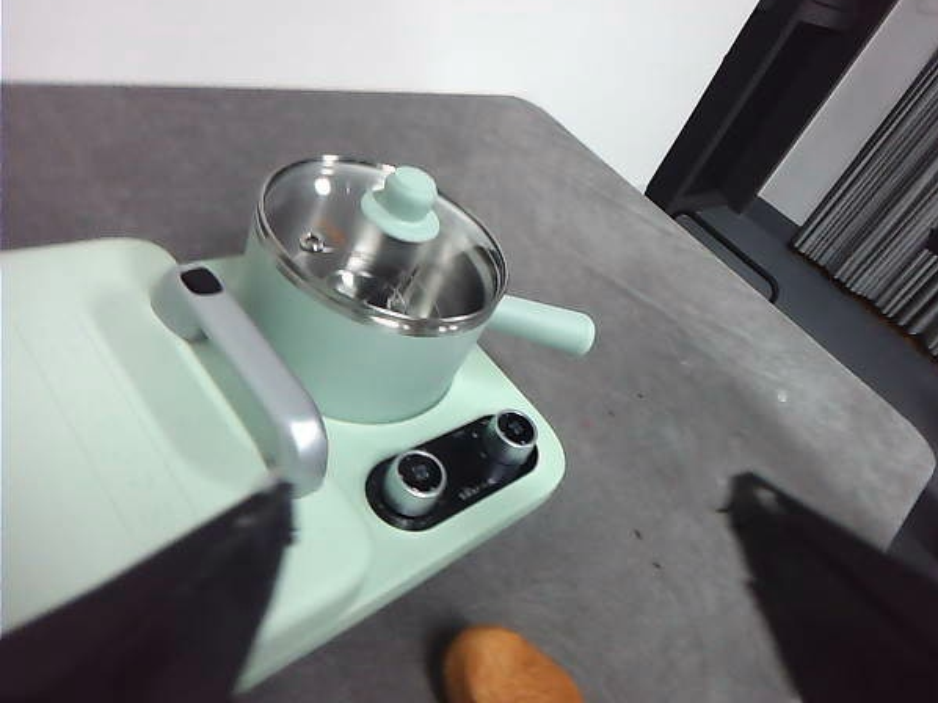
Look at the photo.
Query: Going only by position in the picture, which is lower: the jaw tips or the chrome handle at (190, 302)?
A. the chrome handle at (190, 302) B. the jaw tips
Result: B.
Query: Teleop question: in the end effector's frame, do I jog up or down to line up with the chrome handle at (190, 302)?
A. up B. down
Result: B.
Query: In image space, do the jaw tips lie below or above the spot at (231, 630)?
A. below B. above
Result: B.
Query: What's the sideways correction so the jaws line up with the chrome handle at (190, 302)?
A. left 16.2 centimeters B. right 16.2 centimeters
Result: A.
